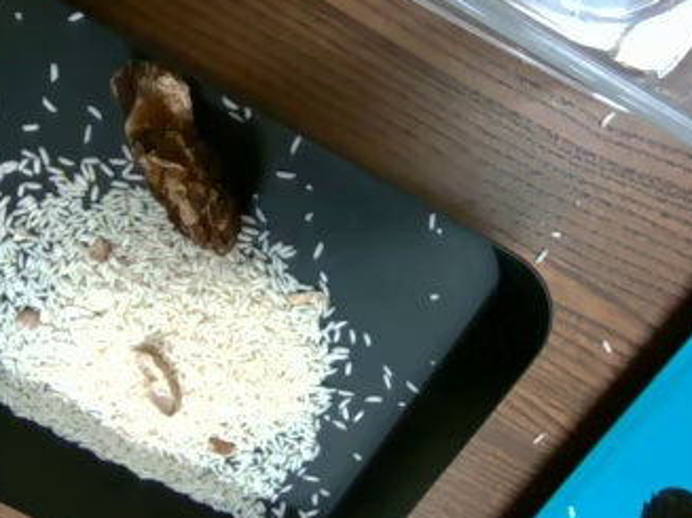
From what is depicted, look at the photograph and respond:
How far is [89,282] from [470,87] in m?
0.16

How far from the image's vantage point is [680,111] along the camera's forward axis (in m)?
0.24

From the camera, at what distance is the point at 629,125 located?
240 millimetres

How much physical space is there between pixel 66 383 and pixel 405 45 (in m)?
0.20

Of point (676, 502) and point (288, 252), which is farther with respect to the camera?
point (288, 252)

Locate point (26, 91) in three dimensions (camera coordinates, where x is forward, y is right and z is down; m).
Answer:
(0.247, -0.117, -0.061)

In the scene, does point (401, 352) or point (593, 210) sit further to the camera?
point (401, 352)

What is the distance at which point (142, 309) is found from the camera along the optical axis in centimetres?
27.2

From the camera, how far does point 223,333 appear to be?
0.27 meters

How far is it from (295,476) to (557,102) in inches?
7.30

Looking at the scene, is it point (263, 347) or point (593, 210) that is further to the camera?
point (263, 347)

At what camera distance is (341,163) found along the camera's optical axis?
24.9 cm

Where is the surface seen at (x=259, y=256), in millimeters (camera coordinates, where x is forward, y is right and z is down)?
(262, -33, -1)

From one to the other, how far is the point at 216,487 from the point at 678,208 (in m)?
0.22

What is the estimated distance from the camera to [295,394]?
0.28m

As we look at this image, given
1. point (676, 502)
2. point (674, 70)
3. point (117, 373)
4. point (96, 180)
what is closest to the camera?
point (676, 502)

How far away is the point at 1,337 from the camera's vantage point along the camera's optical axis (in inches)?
11.11

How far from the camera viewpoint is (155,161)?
0.23m

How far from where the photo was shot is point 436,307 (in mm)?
266

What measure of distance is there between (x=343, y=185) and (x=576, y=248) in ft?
0.29

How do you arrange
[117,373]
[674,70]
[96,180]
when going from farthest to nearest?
[117,373]
[96,180]
[674,70]

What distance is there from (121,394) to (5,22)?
0.497 ft

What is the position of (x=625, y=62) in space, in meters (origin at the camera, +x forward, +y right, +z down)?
(0.232, 0.092, -0.065)
